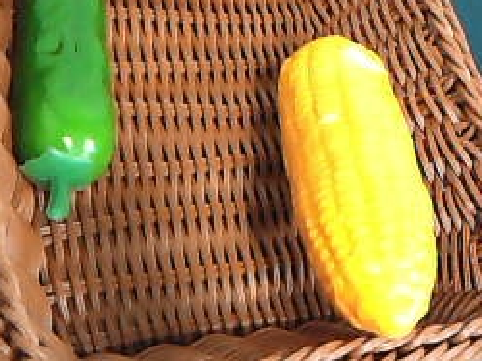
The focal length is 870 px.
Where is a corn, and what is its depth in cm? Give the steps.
Position in the image: (363, 205)
Endpoints: (293, 208), (419, 168)
Size in pixels = sqrt((419 - 293)**2 + (208 - 168)**2) = 132 px
Physical size ~ 4.5 cm
Depth = focal length * physical size / size in pixels = 870 * 4.5 / 132 = 29.7 cm
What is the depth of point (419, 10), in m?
0.354
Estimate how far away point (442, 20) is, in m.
0.347
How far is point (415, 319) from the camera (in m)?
0.267
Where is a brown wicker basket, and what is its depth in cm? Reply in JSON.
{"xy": [166, 307], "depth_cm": 30.2}
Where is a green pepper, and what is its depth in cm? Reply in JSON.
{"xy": [62, 76], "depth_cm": 28.5}
